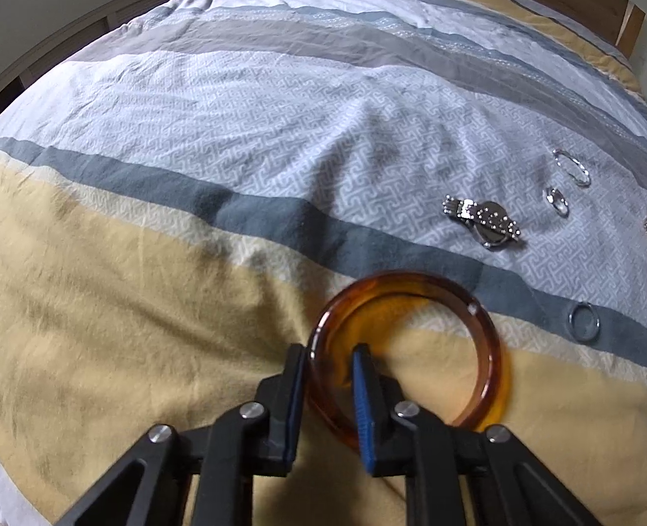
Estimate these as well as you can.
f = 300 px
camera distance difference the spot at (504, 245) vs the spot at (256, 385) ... 34 mm.
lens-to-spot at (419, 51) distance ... 260 mm.
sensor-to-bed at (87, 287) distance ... 111 mm.
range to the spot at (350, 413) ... 96 mm.
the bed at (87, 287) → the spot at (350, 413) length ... 129 mm.
